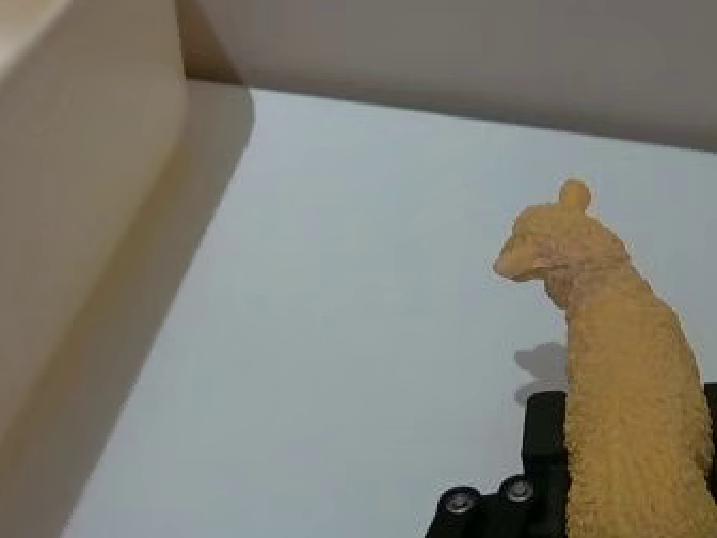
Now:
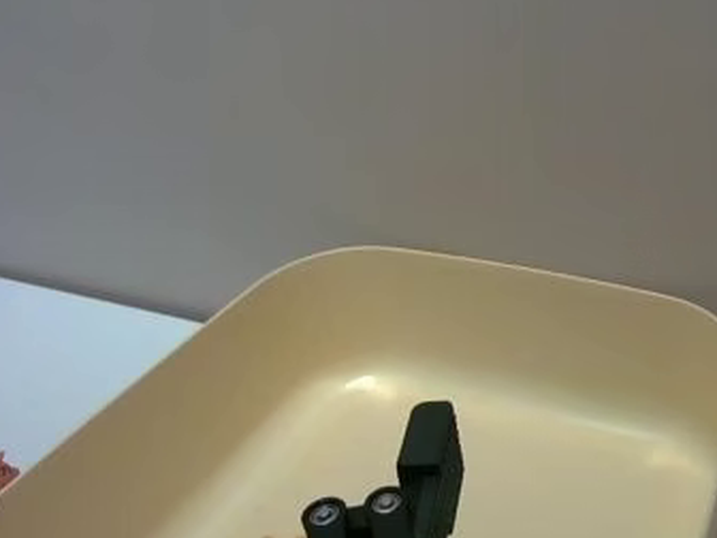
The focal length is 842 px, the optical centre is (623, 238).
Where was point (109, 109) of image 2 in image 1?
out of view
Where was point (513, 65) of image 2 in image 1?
out of view
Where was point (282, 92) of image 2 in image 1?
out of view
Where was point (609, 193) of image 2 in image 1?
out of view
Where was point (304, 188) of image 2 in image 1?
out of view
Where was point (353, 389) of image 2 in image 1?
out of view
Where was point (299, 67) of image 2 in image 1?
out of view
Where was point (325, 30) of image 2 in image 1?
out of view
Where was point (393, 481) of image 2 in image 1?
out of view
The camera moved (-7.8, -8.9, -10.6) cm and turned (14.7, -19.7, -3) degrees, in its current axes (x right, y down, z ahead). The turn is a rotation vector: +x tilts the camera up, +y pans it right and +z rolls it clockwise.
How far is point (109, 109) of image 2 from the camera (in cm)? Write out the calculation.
Match in image 1: out of view, so can't triangulate
Depth by eye ≈ 45.3 cm
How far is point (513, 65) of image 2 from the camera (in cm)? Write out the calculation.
Match in image 1: out of view, so can't triangulate
Depth by eye ≈ 36.7 cm
